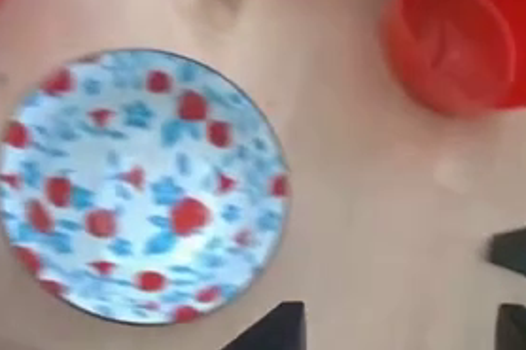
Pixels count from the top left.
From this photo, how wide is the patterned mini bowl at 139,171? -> approx. 12 centimetres
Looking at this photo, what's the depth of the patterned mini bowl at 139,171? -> approx. 30 centimetres
